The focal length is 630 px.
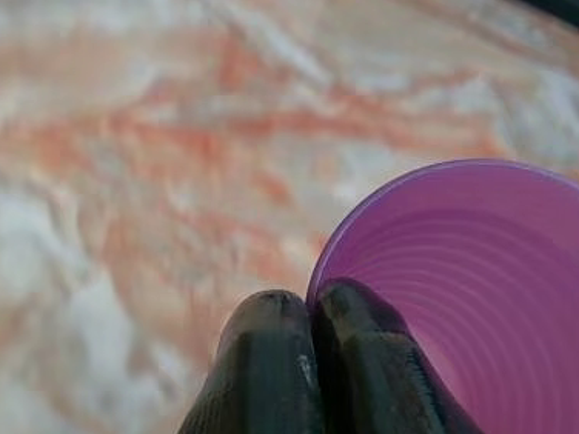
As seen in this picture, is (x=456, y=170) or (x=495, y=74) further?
(x=495, y=74)

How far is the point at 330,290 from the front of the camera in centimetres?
9.6

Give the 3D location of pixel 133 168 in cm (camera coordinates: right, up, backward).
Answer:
(-8.1, 2.5, -32.4)

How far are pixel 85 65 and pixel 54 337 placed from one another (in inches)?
7.82

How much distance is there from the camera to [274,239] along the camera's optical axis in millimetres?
321

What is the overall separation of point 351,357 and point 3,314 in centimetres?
20.5

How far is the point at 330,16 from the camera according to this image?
0.55 meters

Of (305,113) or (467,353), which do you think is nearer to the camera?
(467,353)

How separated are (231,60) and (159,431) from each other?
0.28 metres

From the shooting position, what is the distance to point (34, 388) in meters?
0.22

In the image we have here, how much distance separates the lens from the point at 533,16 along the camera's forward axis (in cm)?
75.3

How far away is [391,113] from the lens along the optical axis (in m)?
0.46

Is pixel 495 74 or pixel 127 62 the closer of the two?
pixel 127 62

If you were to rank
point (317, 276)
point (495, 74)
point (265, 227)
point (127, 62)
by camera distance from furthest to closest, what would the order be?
point (495, 74)
point (127, 62)
point (265, 227)
point (317, 276)

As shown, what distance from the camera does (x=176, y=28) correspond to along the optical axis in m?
0.45

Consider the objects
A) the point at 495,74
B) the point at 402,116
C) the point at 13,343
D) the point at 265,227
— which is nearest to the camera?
the point at 13,343

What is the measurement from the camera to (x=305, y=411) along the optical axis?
63 mm

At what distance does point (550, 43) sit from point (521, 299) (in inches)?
24.88

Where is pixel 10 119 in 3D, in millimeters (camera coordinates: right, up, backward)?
(-144, 50, -319)

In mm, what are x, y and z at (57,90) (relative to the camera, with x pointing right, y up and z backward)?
(-130, 71, -350)

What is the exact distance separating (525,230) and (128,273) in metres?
0.18

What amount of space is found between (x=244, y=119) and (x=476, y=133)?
0.628 feet

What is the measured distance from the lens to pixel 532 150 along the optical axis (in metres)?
0.49
